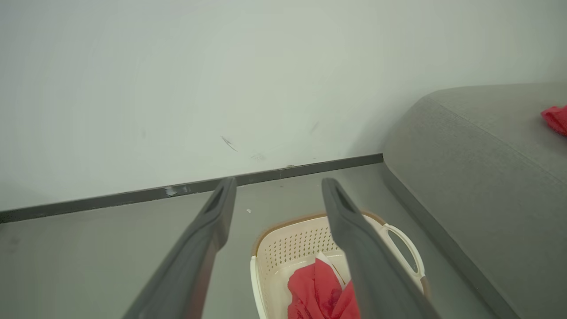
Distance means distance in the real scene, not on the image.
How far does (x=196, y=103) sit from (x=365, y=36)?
0.430 meters

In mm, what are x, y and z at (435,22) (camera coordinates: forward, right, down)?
(522, 385, -333)

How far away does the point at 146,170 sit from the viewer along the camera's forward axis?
23.35 inches

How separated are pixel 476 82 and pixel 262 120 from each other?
710 millimetres

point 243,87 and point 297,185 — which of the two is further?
point 297,185

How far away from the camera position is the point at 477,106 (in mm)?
446

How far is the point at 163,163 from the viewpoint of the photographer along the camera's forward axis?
0.592 metres

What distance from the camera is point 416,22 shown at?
51.0cm

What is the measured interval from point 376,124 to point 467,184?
1.068 feet

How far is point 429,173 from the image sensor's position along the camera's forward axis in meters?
0.500

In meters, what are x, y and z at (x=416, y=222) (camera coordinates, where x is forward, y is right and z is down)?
(0.613, 0.385, 0.194)

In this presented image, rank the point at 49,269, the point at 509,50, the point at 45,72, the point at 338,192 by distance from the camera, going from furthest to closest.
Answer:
1. the point at 509,50
2. the point at 49,269
3. the point at 45,72
4. the point at 338,192

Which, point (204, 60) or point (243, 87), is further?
point (243, 87)

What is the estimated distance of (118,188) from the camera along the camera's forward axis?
60.4 cm

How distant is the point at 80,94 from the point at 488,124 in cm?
82.9

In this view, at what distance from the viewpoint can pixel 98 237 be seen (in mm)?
542

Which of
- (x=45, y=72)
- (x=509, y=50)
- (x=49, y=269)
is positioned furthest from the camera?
(x=509, y=50)

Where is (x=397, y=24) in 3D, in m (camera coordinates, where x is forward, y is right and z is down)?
(0.503, 0.275, -0.313)

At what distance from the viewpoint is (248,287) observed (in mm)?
472

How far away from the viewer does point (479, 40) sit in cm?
58.1

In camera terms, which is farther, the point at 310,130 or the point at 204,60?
the point at 310,130

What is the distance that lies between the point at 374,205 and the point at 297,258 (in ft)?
1.005

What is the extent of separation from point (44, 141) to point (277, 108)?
55.5 cm
